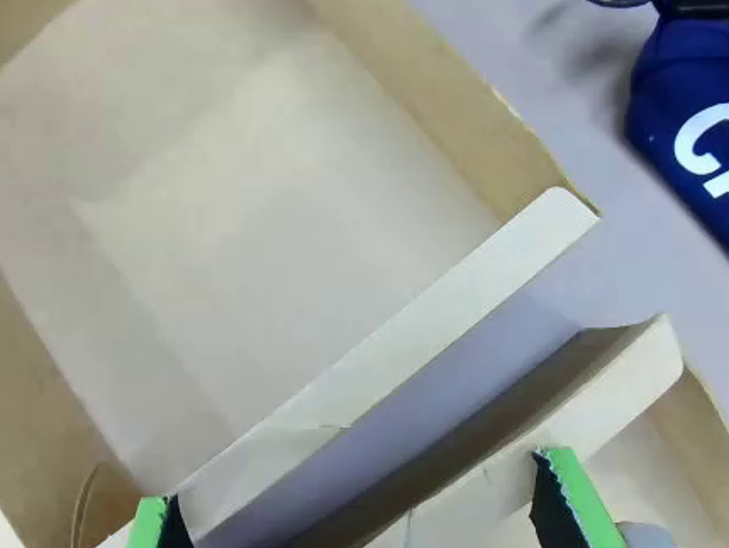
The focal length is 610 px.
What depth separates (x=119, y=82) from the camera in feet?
0.844

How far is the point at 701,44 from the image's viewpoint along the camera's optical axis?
19.6cm

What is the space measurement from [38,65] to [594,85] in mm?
260

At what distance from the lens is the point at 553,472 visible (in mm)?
127

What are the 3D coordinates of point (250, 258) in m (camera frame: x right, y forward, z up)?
(-0.046, 0.243, 0.006)

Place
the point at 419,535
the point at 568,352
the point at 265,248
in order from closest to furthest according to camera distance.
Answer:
the point at 419,535, the point at 568,352, the point at 265,248

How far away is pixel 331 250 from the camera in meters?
0.242

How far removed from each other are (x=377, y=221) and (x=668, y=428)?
0.139m

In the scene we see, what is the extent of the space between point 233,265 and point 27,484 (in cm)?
11.6

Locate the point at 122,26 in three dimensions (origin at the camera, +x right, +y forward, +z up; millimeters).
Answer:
(-112, 262, 120)

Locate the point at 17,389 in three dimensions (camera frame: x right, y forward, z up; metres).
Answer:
(-0.130, 0.203, -0.042)

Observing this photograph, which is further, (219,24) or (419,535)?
(219,24)

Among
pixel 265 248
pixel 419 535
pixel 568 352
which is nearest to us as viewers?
pixel 419 535

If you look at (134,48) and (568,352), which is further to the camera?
(134,48)

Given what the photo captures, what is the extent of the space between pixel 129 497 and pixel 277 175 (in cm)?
14.4

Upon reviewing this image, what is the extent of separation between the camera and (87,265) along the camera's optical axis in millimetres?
246

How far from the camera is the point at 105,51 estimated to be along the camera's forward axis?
26.0cm

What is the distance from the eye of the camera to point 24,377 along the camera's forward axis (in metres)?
0.213

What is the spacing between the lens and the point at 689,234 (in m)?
0.238

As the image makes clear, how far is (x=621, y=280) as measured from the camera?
0.776ft

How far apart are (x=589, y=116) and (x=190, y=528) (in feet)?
0.720

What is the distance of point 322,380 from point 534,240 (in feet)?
0.210

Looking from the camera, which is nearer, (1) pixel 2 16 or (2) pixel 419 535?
(2) pixel 419 535
